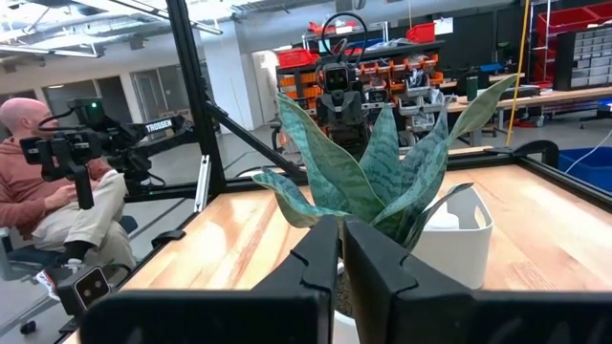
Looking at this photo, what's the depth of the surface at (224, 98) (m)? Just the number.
5.41
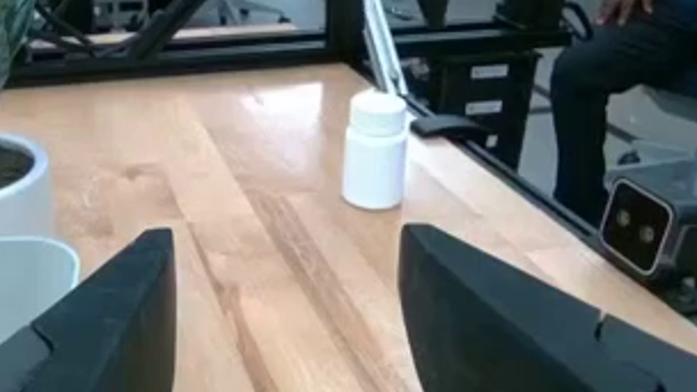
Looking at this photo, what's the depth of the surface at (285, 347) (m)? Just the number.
0.37
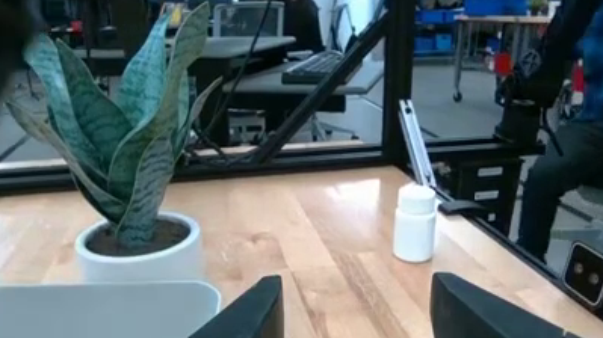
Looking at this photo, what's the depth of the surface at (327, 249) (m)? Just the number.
0.51
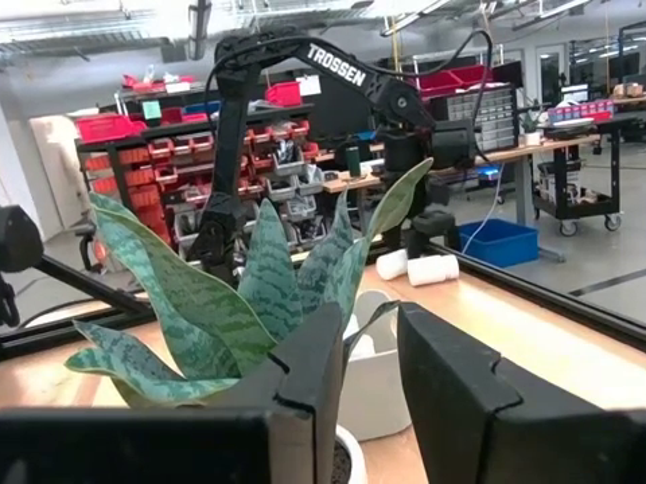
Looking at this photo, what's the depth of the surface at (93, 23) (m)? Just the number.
4.39
